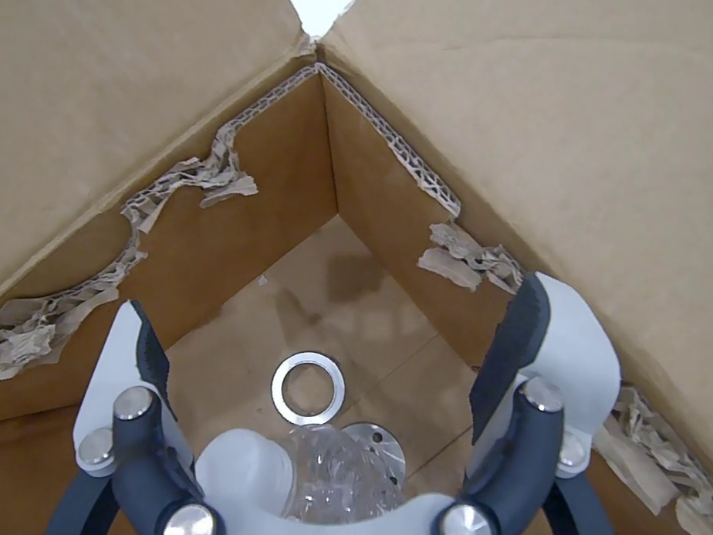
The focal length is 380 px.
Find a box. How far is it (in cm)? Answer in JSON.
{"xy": [594, 79], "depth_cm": 10.9}
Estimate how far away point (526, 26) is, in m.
0.114
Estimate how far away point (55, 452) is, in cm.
20.6
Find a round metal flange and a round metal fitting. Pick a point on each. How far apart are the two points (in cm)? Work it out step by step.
Round metal flange: at (372, 436), depth: about 25.2 cm
Round metal fitting: at (306, 357), depth: about 25.8 cm
Difference across the image: about 6.8 cm
Depth difference = 25.8 - 25.2 = 0.6 cm
Total distance = sqrt(difference across the image^2 + depth difference^2) = sqrt(6.8^2 + 0.6^2) = 6.8 cm
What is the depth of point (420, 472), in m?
0.255
